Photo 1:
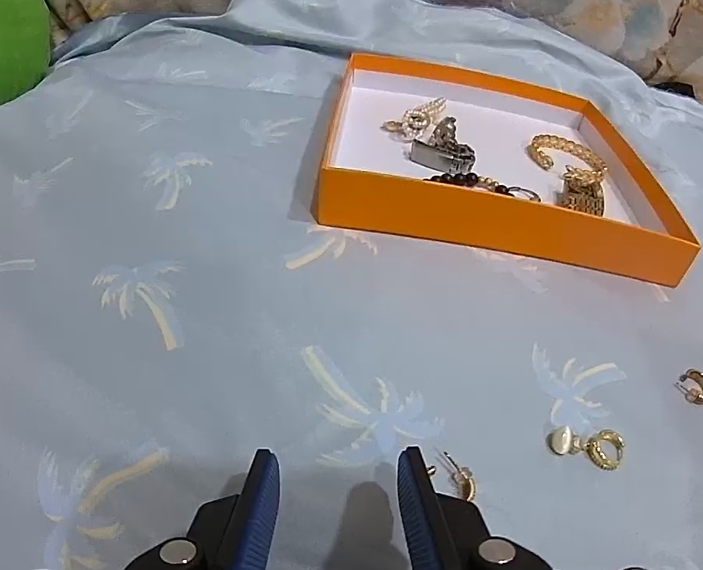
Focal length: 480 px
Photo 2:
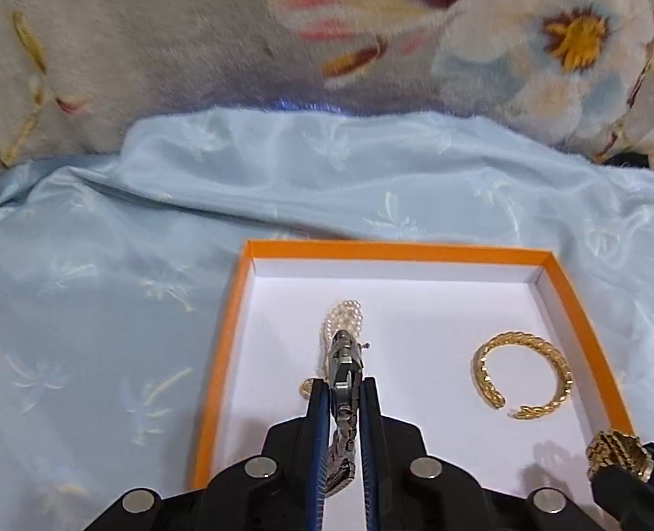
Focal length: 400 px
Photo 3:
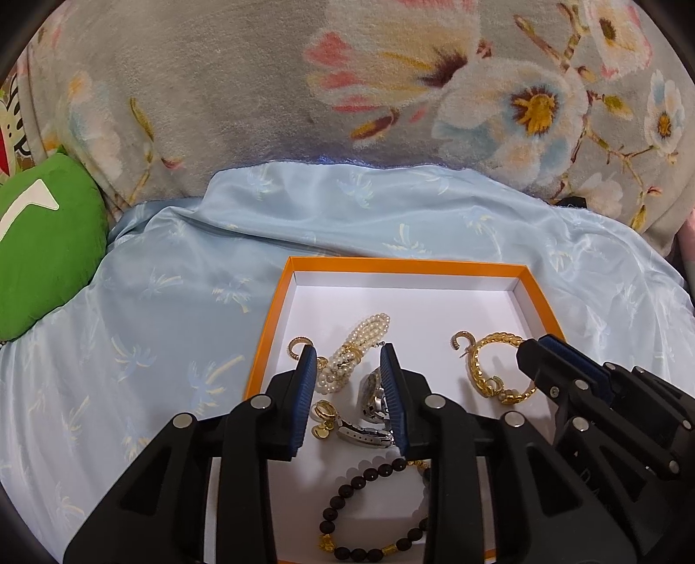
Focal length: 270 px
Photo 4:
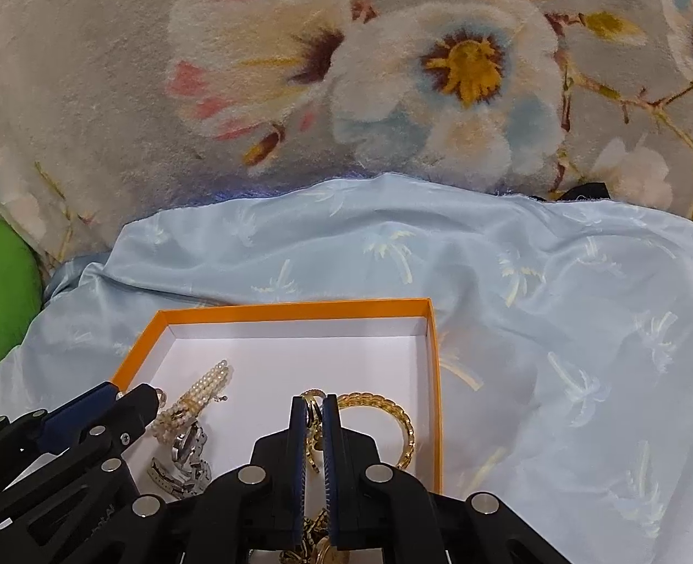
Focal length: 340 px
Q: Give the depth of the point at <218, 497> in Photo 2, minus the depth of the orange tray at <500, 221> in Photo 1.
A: -15.1 centimetres
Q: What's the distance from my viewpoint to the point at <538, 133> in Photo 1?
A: about 35.4 centimetres
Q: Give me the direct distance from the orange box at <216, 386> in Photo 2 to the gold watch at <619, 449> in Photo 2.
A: about 18.2 centimetres
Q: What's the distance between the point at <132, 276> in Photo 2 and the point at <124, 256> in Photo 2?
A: about 2.0 centimetres
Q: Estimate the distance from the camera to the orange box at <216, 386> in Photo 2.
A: about 17.7 centimetres
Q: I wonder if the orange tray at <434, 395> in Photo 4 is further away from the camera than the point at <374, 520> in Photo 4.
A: yes
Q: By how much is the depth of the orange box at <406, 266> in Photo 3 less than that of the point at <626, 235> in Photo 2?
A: 6.3 centimetres
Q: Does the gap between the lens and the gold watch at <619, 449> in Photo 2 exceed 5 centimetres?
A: yes
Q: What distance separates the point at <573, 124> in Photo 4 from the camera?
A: about 25.3 centimetres
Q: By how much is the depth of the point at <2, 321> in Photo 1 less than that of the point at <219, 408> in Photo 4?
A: 3.7 centimetres
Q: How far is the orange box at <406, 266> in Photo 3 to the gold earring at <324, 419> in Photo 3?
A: about 13.0 centimetres
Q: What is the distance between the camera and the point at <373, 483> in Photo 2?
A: about 7.5 centimetres
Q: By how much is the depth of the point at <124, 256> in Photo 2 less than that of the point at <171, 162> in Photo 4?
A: 4.2 centimetres
